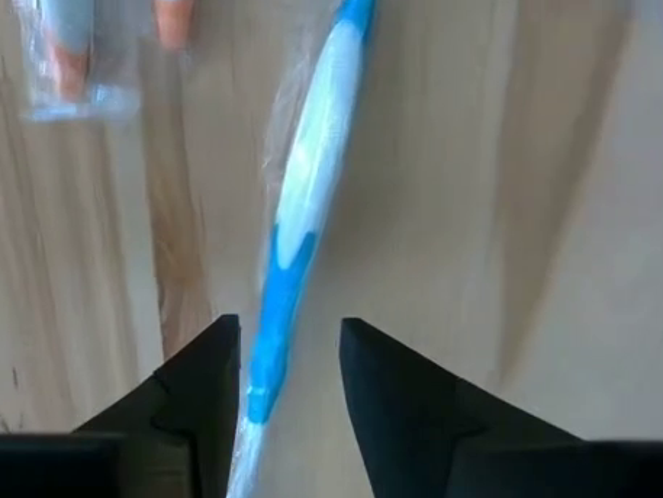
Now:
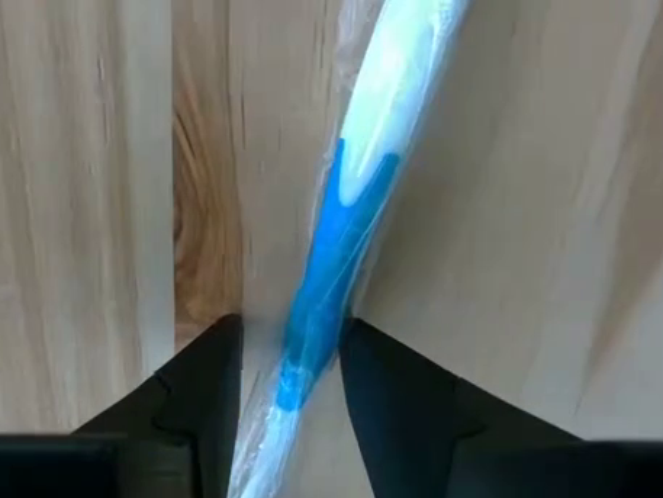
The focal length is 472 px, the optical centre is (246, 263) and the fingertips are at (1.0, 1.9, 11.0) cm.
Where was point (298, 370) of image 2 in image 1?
[261, 391]
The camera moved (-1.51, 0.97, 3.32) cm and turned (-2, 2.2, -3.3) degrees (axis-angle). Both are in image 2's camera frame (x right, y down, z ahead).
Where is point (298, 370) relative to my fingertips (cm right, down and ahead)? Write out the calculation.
In image 1: (261, 391)
Lens distortion: small
Corrected for the turn = (261, 391) rotated by (2, -2.2, 3.3) degrees = (236, 374)
Parallax in x = 236 - 298 = -62 px
Pixels from centre = 236 - 246 = -10 px
Depth = (focal length × move right - pixels from centre × move ahead) / parallax = (472 × (-1.51) - (-10) × 3.32) / (-62) = (-712.72 - (-33.2)) / (-62) = -679.52 / (-62) = 11.0 cm
Right of the camera = (x - centre x) × depth / focal length = (298 - 246) × 11.0 / 472 = 1.2 cm
Down from the camera = (y - centre y) × depth / focal length = (370 - 263) × 11.0 / 472 = 2.5 cm
Offset = (right, down, depth) - fingertips = (1.2, 2.5, 11.0) - (1.0, 1.9, 11.0) = (0.2, 0.6, 0.0) cm
Is that point where the fingertips would close? yes
